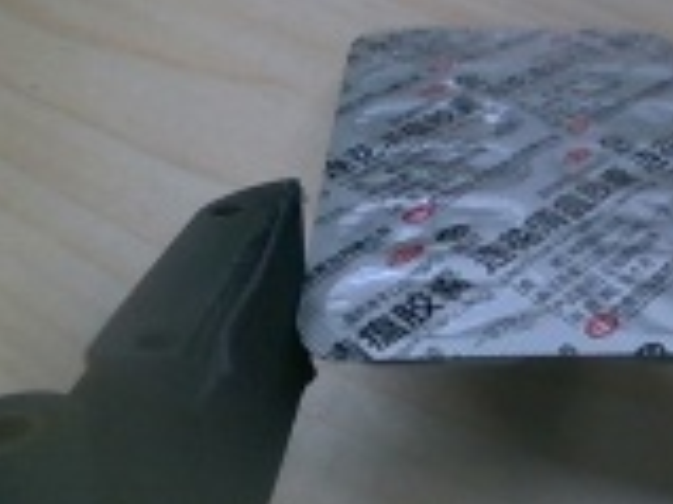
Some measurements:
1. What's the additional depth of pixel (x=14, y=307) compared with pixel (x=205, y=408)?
About 0.080 m.
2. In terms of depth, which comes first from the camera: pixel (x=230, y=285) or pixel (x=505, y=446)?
Pixel (x=230, y=285).
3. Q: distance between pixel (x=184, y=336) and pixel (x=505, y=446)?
About 0.069 m.
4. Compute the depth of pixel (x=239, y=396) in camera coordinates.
About 0.079 m.
